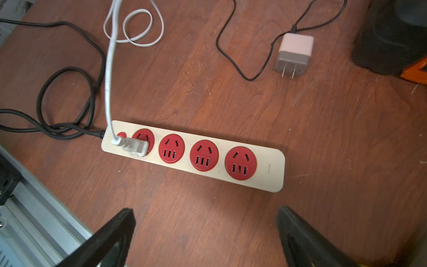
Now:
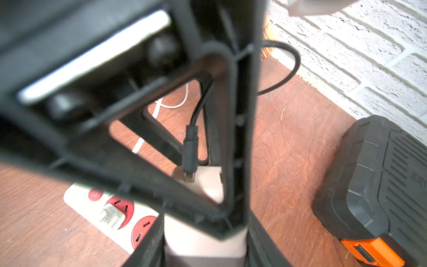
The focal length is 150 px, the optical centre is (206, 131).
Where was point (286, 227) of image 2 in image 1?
[317, 94]
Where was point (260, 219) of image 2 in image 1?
[283, 99]
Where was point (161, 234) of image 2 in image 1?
moved
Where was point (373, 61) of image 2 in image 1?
out of view
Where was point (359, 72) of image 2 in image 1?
out of view
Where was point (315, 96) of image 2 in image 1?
out of view
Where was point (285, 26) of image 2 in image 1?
out of view
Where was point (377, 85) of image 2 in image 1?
out of view
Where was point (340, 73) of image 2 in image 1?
out of view
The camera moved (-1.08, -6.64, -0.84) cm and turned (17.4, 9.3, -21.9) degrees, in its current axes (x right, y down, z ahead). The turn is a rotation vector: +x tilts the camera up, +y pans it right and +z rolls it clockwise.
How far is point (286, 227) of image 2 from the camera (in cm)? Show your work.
In image 1: (317, 94)
Lens distortion: small, but non-square pixels can throw off triangulation
Estimated depth ≈ 22.5 cm
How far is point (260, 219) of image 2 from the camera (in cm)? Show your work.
In image 1: (283, 99)
Lens distortion: small, but non-square pixels can throw off triangulation
Estimated depth ≈ 22.8 cm
